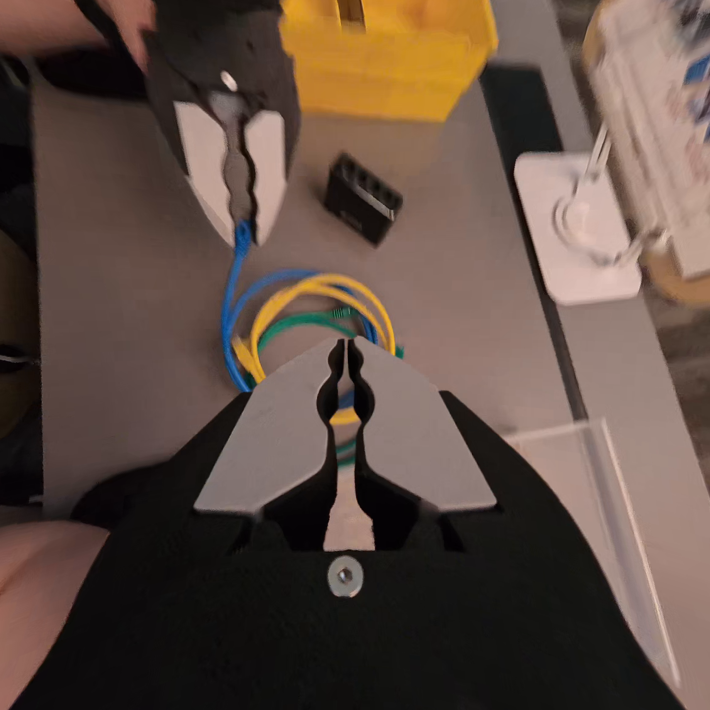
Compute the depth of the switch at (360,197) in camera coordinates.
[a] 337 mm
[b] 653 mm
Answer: [a] 337 mm
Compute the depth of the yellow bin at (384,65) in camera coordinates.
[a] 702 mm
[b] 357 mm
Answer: [b] 357 mm
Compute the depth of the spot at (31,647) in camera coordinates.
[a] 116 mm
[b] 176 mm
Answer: [b] 176 mm
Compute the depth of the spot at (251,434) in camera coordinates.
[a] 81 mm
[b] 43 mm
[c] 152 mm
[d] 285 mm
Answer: [a] 81 mm
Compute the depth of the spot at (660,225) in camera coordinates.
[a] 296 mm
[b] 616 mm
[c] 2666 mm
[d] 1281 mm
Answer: [a] 296 mm
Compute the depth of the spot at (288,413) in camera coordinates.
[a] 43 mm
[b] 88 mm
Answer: [b] 88 mm
